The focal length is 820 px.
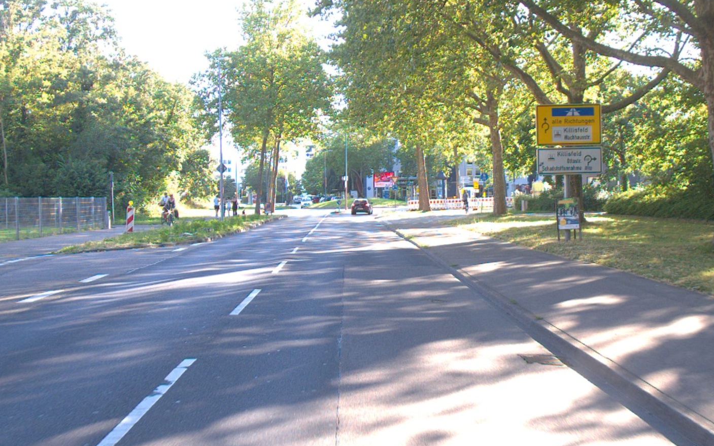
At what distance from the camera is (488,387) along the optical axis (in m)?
6.63

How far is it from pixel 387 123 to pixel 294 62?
1396 cm

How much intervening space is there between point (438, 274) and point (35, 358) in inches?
395

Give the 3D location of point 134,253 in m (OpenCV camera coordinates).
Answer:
(-6.59, 0.85, 24.37)

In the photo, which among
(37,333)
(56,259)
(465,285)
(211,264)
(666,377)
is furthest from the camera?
(56,259)

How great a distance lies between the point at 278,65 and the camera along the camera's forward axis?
60.4 metres

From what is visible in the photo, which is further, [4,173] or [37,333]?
[4,173]

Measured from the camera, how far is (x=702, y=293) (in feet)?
39.1

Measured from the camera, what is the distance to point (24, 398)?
6.23 meters

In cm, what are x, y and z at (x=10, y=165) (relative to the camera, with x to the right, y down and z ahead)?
(-2329, -372, 5521)

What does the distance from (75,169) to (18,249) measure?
2733 cm

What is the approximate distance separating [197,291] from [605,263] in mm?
8478

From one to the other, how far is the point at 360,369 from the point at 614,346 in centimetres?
266

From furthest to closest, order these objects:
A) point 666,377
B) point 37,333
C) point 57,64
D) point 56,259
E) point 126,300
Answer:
point 57,64 > point 56,259 > point 126,300 > point 37,333 > point 666,377

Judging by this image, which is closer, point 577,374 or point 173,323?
point 577,374

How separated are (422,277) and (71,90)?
46814 millimetres

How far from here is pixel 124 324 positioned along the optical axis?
10.0 meters

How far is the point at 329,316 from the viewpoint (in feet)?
34.5

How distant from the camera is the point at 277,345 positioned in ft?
27.5

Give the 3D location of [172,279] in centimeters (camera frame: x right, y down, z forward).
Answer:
(-356, 103, 1592)

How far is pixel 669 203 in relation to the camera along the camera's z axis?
40.1m

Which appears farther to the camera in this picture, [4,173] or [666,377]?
[4,173]

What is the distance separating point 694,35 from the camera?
1952cm
